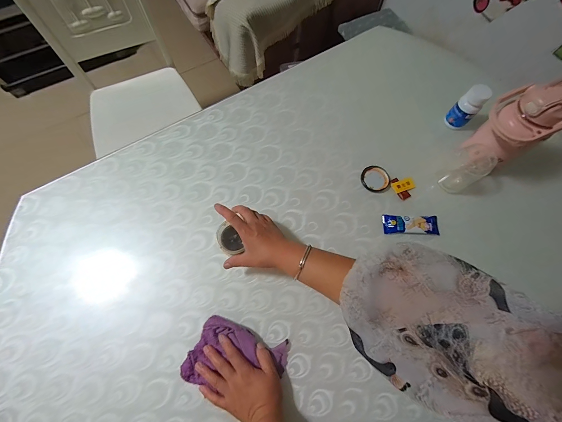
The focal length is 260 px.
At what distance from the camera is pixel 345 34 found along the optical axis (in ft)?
4.728

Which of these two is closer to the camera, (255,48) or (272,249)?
(272,249)

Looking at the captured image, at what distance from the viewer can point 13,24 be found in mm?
1563

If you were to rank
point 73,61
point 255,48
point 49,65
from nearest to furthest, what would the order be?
point 73,61 → point 255,48 → point 49,65

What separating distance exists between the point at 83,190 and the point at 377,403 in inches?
29.36

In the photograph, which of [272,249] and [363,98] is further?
[363,98]

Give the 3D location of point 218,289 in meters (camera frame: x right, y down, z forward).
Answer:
(-0.127, 0.159, 0.530)

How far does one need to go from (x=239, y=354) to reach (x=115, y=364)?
230 millimetres

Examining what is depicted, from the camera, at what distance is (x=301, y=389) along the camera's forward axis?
1.562 ft

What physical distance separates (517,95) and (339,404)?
684mm

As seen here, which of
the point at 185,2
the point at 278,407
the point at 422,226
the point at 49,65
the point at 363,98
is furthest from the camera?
the point at 49,65

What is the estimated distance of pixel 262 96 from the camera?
0.692 meters

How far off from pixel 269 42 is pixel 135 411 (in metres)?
1.461

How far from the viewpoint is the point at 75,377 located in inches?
18.80

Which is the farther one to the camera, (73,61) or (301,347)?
(73,61)

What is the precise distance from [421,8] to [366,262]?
1705 millimetres

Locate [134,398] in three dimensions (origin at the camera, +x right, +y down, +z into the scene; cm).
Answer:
(-26.1, 33.3, 46.6)

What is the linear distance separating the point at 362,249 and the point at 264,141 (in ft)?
1.137

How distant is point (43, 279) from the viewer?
530 mm

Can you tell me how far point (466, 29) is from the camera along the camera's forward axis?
4.210 ft

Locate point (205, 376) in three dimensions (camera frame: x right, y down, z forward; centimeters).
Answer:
(-13.3, 29.2, 46.2)

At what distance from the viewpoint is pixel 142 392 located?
1.510 feet

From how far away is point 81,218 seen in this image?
56.5 cm
